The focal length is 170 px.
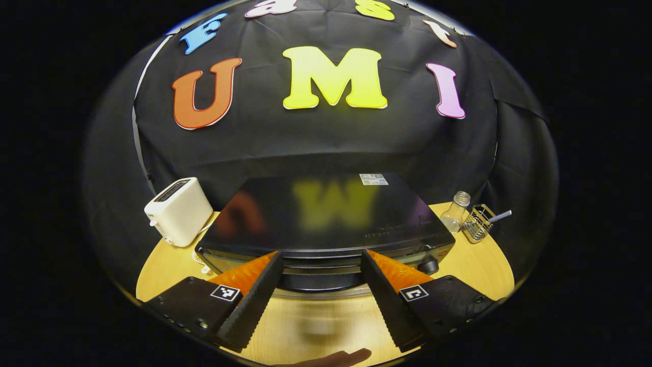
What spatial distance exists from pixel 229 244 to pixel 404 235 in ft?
0.636

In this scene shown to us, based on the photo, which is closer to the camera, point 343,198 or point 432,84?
point 343,198

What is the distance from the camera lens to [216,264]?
0.146 meters

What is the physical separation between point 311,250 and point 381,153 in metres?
0.484

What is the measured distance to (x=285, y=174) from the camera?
542 mm

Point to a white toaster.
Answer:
(178,211)

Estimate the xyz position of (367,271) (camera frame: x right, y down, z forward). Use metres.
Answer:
(0.037, 0.084, 0.120)

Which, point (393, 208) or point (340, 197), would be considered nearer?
point (393, 208)

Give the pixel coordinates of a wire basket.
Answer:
(479, 229)

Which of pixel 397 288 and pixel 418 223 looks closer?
pixel 397 288

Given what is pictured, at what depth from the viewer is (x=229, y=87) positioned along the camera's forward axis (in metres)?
0.374

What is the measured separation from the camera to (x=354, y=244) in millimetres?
151

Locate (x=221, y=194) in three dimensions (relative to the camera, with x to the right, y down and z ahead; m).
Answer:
(-0.411, 0.037, 0.554)

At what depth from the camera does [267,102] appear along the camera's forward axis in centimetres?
43.1

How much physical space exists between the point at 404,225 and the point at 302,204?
0.442ft

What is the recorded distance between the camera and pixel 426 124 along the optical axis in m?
0.481

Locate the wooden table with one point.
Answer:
[474, 265]

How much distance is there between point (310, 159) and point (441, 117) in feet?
1.820

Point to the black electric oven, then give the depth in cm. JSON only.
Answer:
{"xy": [326, 219], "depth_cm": 18.8}

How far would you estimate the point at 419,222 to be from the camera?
17.2 cm

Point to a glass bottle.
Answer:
(455, 211)

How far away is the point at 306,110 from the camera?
18.16 inches
